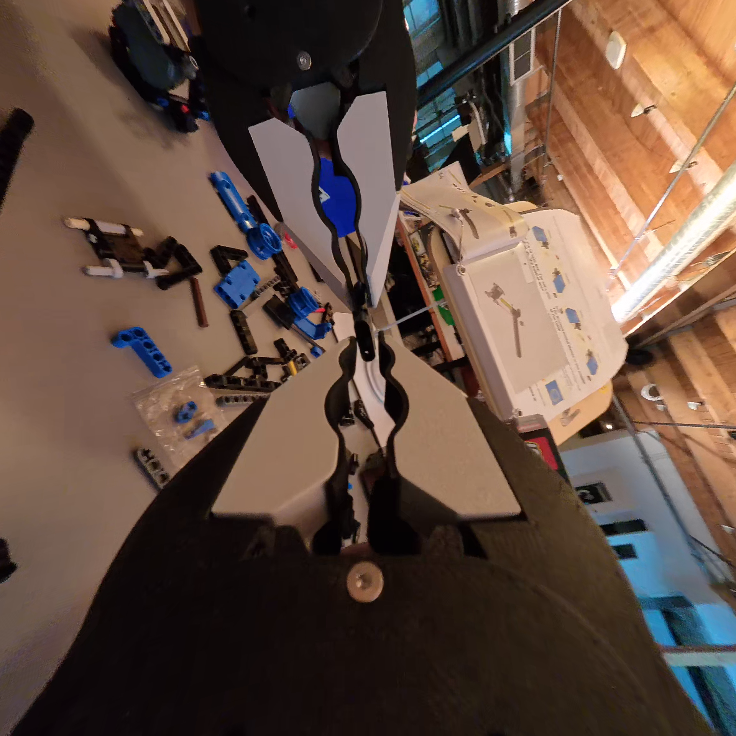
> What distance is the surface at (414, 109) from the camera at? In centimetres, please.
~13.9 centimetres
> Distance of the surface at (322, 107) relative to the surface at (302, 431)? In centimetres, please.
~15.9 centimetres
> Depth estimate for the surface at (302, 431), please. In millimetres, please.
~83 millimetres
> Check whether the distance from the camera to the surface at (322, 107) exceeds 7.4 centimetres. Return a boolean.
true
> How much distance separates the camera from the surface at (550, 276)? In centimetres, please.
~45.6 centimetres
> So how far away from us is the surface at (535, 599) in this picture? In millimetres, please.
~47 millimetres
